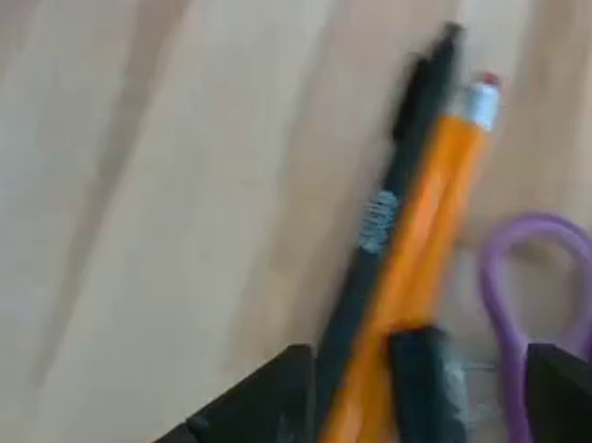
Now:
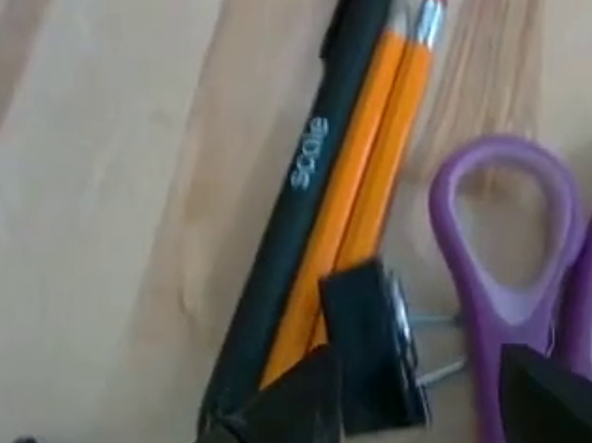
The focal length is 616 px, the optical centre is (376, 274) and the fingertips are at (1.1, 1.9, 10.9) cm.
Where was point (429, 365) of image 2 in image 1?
[471, 407]
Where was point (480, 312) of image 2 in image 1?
[515, 357]
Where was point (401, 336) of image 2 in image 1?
[448, 383]
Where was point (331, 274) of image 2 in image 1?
[392, 328]
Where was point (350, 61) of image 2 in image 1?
[415, 139]
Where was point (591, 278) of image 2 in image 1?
out of view
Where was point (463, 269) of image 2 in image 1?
[502, 321]
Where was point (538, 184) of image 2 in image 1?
[571, 258]
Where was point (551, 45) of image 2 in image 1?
[591, 128]
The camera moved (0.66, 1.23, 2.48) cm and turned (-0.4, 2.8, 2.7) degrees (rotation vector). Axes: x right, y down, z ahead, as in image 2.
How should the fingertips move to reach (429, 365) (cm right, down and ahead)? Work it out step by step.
In image 1: (471, 407)
Lens distortion: small
With the camera's turn undone = (471, 407) rotated by (0.4, -2.8, -2.7) degrees = (446, 398)
Shift in y = 398 - 365 = 33 px
Pixels from centre = 398 - 274 = 124 px
Depth = (focal length · move down - pixels from centre · move ahead) / shift = (616 · 1.23 - 124 · 2.48) / 33 = (757.68 - 307.52) / 33 = 450.16 / 33 = 13.6 cm
Right of the camera = (x - centre x) · depth / focal length = (429 - 376) · 13.6 / 616 = 1.2 cm
Down from the camera = (y - centre y) · depth / focal length = (365 - 274) · 13.6 / 616 = 2.0 cm
Offset = (right, down, depth) - fingertips = (1.2, 2.0, 13.6) - (1.1, 1.9, 10.9) = (0.1, 0.1, 2.7) cm
Would the fingertips close on that exact spot? no
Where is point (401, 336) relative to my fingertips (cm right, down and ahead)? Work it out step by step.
In image 1: (448, 383)
Lens distortion: small
With the camera's turn undone = (448, 383) rotated by (0.4, -2.8, -2.7) degrees = (422, 375)
Shift in y = 375 - 336 = 39 px
Pixels from centre = 375 - 274 = 101 px
Depth = (focal length · move down - pixels from centre · move ahead) / shift = (616 · 1.23 - 101 · 2.48) / 39 = (757.68 - 250.48) / 39 = 507.2 / 39 = 13.0 cm
Right of the camera = (x - centre x) · depth / focal length = (401 - 376) · 13.0 / 616 = 0.5 cm
Down from the camera = (y - centre y) · depth / focal length = (336 - 274) · 13.0 / 616 = 1.3 cm
Offset = (right, down, depth) - fingertips = (0.5, 1.3, 13.0) - (1.1, 1.9, 10.9) = (-0.6, -0.6, 2.1) cm
Would the fingertips close on that exact spot? no
